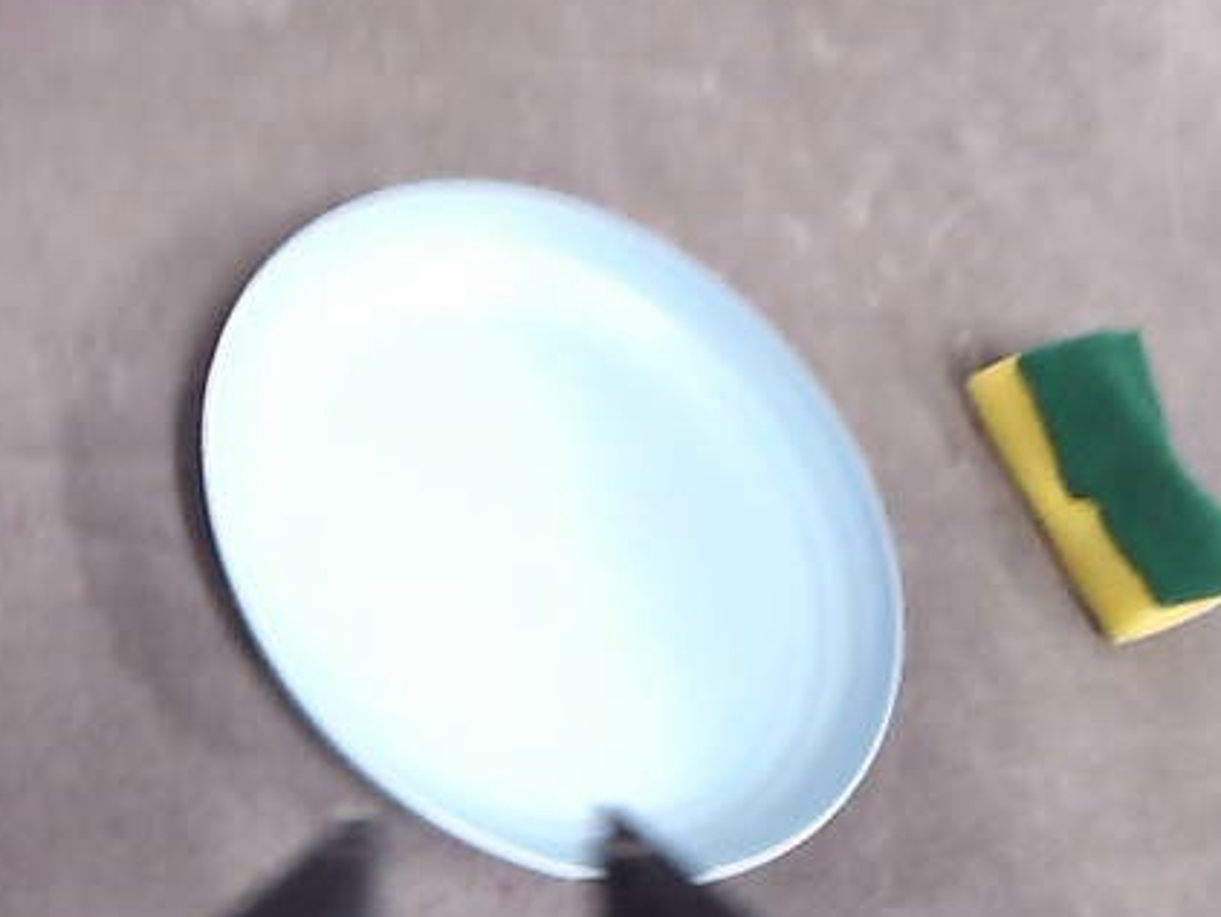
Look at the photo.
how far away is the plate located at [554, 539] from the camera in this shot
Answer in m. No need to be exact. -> 0.36 metres, roughly.
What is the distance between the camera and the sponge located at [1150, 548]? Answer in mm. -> The camera is 422 millimetres from the sponge located at [1150, 548].
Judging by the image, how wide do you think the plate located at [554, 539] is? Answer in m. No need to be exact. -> It's about 0.20 metres across.
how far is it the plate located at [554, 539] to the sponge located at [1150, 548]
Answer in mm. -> My estimate is 204 millimetres.
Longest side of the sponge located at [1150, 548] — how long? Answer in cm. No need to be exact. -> My estimate is 10 centimetres.
